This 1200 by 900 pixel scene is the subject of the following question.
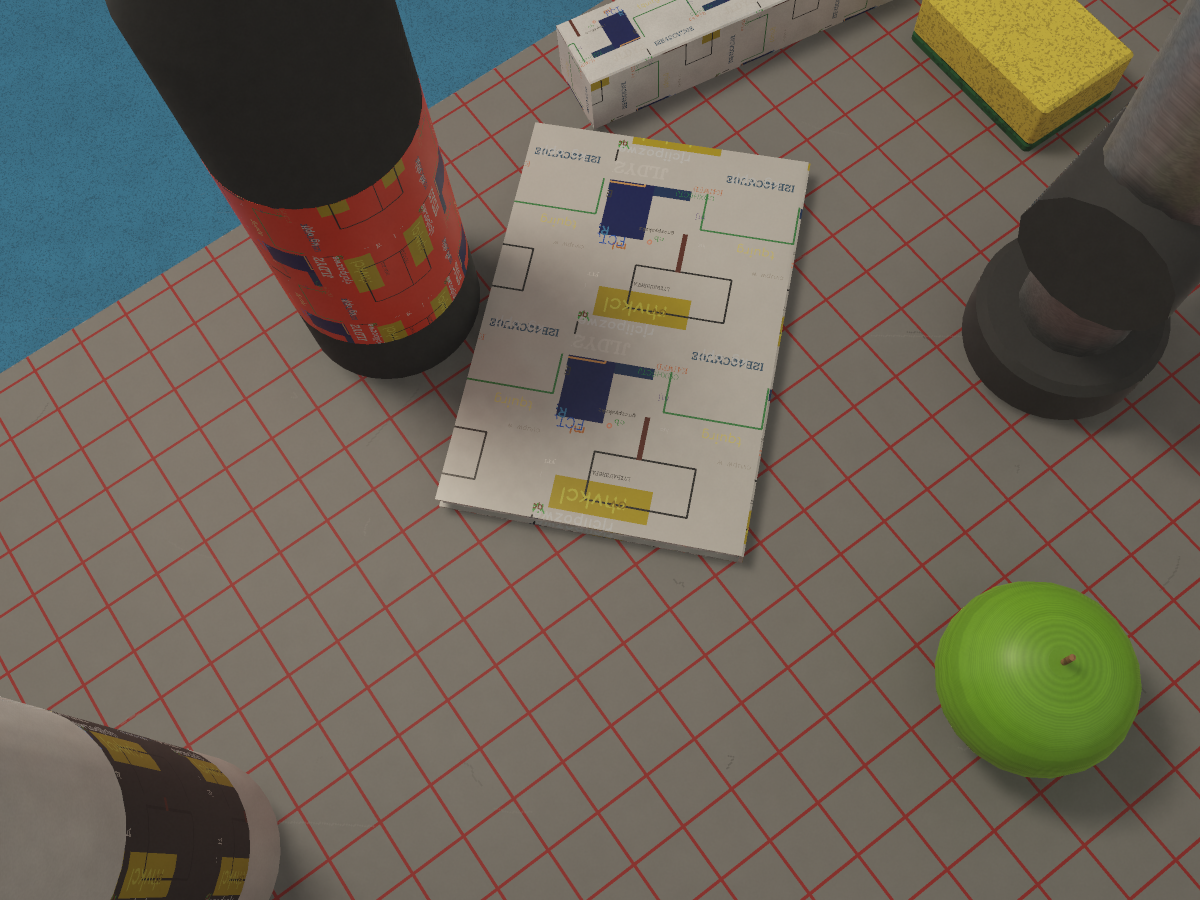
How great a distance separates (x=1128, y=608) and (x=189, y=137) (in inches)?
17.09

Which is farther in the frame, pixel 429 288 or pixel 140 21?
pixel 429 288

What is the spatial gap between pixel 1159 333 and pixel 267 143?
39.1 centimetres

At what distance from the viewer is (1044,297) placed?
0.506 meters

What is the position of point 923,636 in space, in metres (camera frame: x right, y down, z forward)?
(0.144, 0.083, 0.519)

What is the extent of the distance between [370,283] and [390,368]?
83mm

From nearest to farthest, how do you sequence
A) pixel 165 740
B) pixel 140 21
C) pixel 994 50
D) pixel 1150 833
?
pixel 140 21 → pixel 1150 833 → pixel 165 740 → pixel 994 50

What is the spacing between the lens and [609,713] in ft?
1.687

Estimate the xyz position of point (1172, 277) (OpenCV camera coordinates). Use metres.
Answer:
(0.206, -0.062, 0.420)

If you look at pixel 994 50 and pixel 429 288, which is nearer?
pixel 429 288

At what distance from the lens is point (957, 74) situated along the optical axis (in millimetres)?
615

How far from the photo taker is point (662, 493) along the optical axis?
53.6 cm

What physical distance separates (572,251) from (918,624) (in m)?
0.243

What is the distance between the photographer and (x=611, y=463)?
54.2 cm

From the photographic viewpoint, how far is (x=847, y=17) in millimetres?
634

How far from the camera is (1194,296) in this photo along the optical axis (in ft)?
1.872

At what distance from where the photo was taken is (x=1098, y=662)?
0.442 metres
